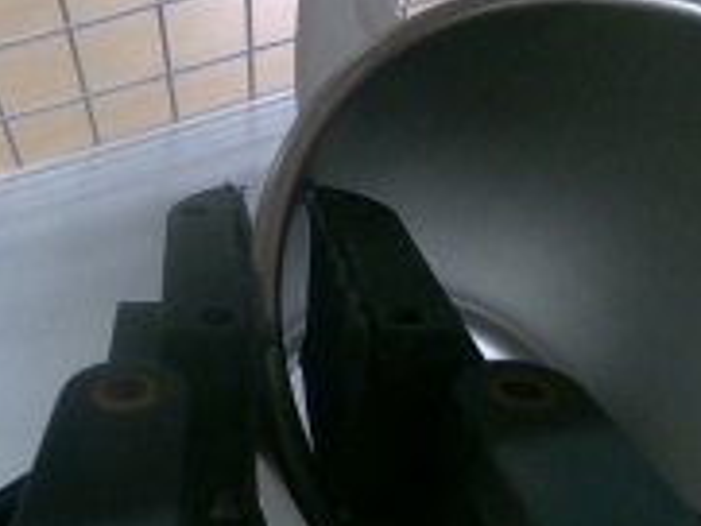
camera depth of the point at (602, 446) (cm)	6.9
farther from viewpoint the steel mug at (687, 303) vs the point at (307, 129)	steel mug at (687, 303)
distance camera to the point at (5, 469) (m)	0.191
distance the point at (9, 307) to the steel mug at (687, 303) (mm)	160
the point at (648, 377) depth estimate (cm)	18.7
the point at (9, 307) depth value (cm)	21.5
